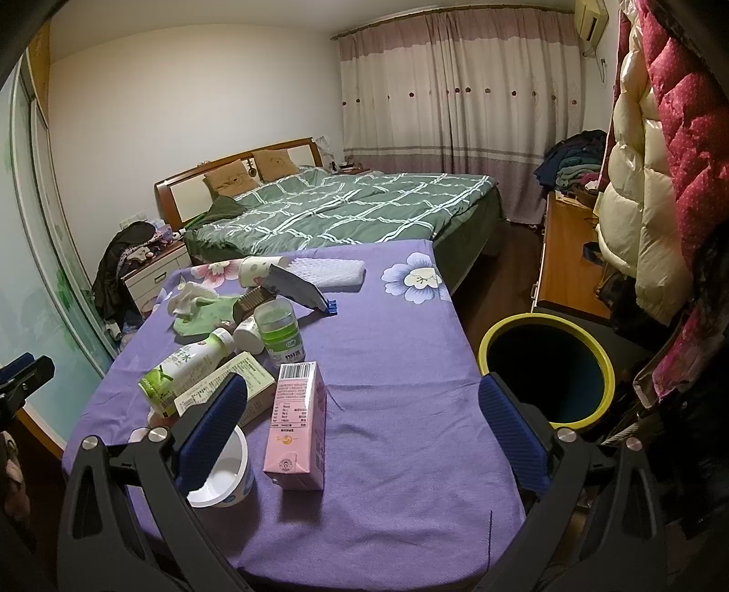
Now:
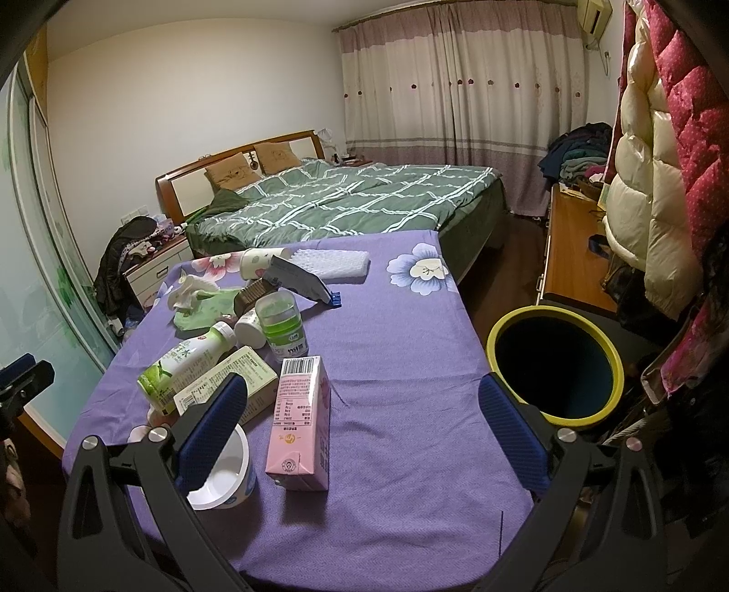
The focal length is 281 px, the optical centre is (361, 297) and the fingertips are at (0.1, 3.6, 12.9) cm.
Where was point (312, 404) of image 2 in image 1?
[308, 407]
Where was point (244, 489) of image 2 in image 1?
[242, 489]
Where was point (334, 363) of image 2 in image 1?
[330, 368]
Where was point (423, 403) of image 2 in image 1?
[414, 407]
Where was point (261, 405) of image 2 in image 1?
[259, 408]
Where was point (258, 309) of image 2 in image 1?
[256, 316]
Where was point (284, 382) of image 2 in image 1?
[281, 386]
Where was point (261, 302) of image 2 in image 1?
[260, 309]
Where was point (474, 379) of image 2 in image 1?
[465, 384]
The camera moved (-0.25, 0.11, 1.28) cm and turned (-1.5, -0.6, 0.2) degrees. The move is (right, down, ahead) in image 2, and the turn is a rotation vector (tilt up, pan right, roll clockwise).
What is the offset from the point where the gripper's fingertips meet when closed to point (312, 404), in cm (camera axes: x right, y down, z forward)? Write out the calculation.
Match in image 1: (308, 407)
Lens distortion: small
With the camera's turn undone = (308, 407) rotated by (1.5, 0.6, -0.2) degrees = (312, 399)
Shift in y = 399 - 404 = -5 px, too small to triangulate
Estimated depth ≈ 21.9 cm
Right of the camera ≈ -4.1 cm
Down from the camera ≈ 8.9 cm
Offset = (right, down, depth) - fingertips = (-4.1, 8.9, 21.9) - (0.1, 3.6, 12.9) = (-4.2, 5.3, 9.0) cm
Between the fingers? no
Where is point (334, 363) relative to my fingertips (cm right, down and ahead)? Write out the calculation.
Match in image 1: (330, 368)
Lens distortion: small
With the camera's turn undone = (330, 368) rotated by (1.5, 0.6, -0.2) degrees = (333, 360)
Shift in y = 360 - 363 = -3 px, too small to triangulate
Estimated depth ≈ 32.2 cm
Right of the camera = (x - centre x) × depth / focal length = (334 - 361) × 32.2 / 281 = -3.1 cm
Down from the camera = (y - centre y) × depth / focal length = (363 - 297) × 32.2 / 281 = 7.6 cm
Offset = (right, down, depth) - fingertips = (-3.1, 7.6, 32.2) - (0.1, 3.6, 12.9) = (-3.2, 4.0, 19.3) cm
Between the fingers? no
